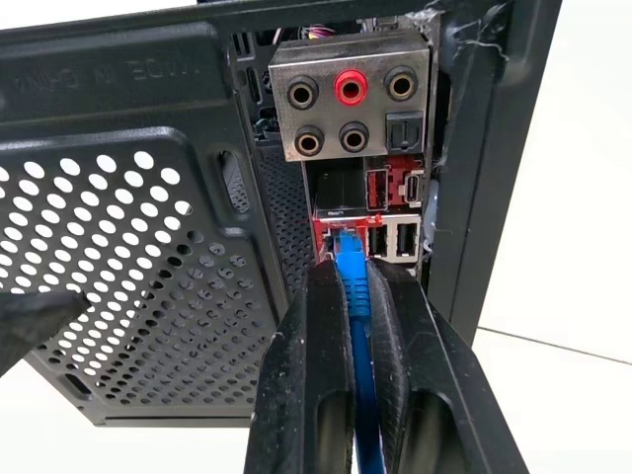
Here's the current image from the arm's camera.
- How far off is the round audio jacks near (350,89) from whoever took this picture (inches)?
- 3.8 in.
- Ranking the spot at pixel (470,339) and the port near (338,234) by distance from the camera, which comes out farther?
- The spot at pixel (470,339).
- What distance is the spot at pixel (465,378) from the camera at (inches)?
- 2.4 in.
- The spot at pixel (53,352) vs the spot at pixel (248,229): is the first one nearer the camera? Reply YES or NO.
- NO.
